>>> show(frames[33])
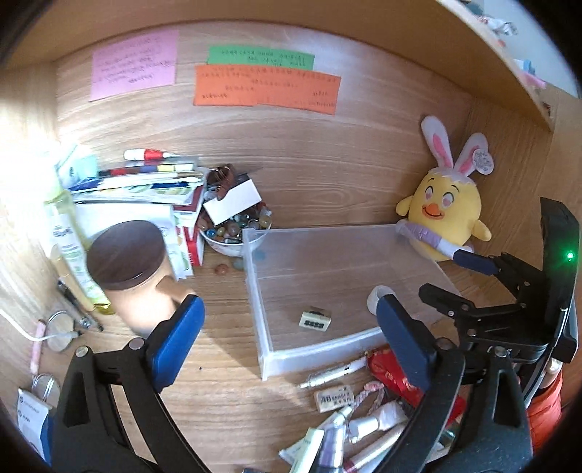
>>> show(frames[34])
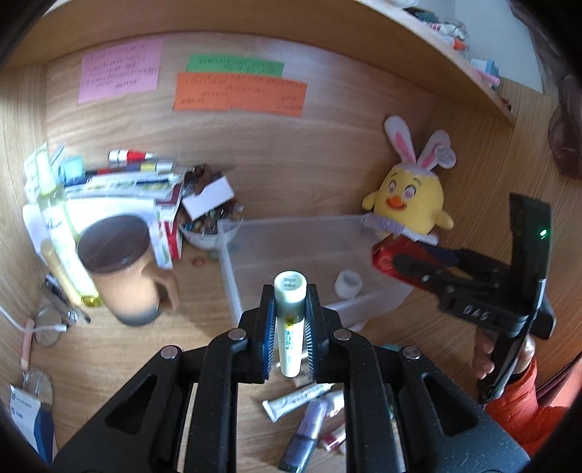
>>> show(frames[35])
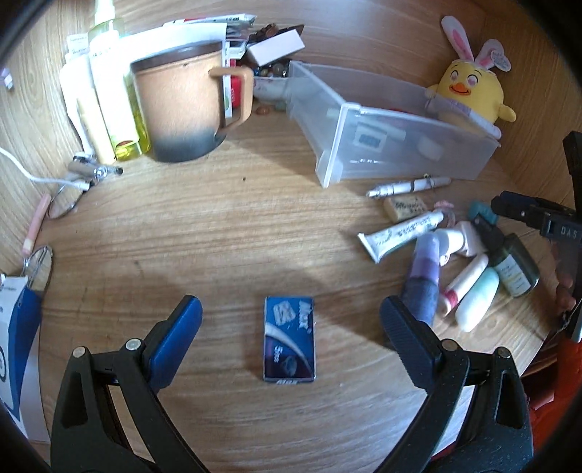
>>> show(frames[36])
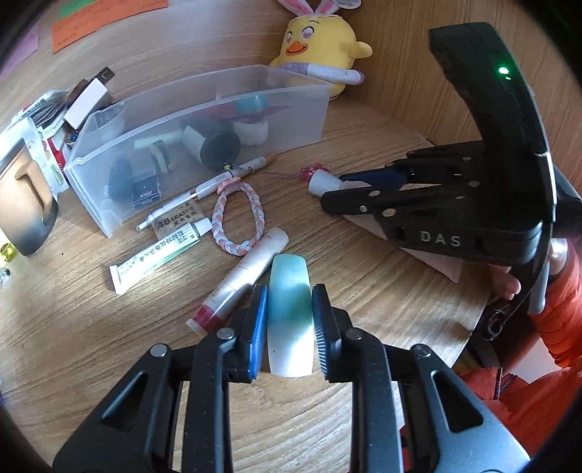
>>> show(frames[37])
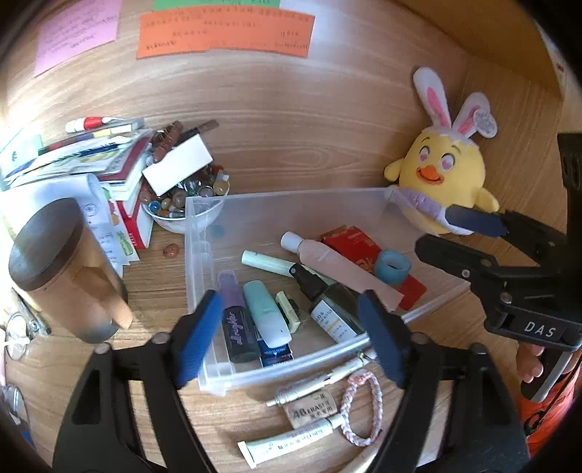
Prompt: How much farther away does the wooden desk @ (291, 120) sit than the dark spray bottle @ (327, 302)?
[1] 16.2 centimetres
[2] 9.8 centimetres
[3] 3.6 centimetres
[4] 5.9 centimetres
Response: 2

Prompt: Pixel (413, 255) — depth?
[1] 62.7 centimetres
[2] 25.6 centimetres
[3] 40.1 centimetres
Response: 2

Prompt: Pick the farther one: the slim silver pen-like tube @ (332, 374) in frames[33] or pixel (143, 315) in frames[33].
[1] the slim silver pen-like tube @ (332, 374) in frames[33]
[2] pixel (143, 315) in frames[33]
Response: 1

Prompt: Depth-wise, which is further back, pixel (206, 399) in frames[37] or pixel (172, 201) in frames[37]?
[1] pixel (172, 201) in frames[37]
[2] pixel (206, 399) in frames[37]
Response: 1

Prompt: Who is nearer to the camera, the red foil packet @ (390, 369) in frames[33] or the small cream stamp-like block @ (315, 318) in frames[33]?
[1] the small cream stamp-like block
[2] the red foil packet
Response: 2

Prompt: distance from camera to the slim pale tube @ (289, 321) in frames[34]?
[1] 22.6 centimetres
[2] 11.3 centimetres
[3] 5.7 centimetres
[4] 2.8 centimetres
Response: 2

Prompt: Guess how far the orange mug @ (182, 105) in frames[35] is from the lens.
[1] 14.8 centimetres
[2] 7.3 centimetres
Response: 1

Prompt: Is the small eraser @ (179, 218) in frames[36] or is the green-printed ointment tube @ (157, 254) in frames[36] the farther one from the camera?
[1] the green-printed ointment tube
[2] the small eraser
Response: 2

